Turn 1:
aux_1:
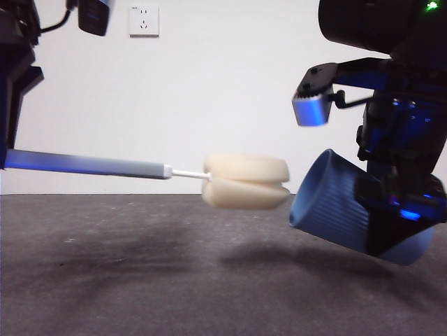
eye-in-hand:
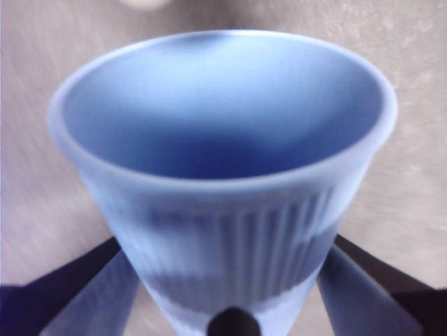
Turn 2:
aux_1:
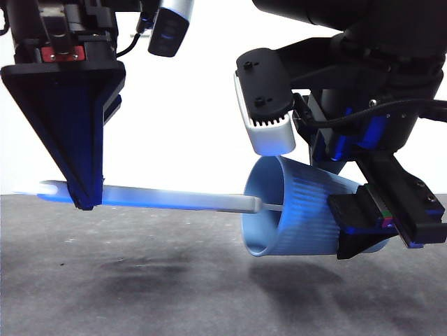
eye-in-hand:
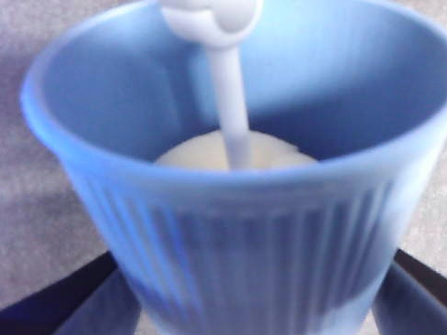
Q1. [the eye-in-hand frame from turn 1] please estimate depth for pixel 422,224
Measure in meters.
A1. 0.259

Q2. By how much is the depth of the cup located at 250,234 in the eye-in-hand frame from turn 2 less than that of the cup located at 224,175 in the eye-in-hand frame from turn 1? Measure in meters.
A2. 0.080

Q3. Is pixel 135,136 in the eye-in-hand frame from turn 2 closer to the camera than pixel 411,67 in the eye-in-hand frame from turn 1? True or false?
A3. true

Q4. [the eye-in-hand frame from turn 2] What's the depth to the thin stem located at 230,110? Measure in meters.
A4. 0.118

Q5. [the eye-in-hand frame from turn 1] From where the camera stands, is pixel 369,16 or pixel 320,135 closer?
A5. pixel 320,135

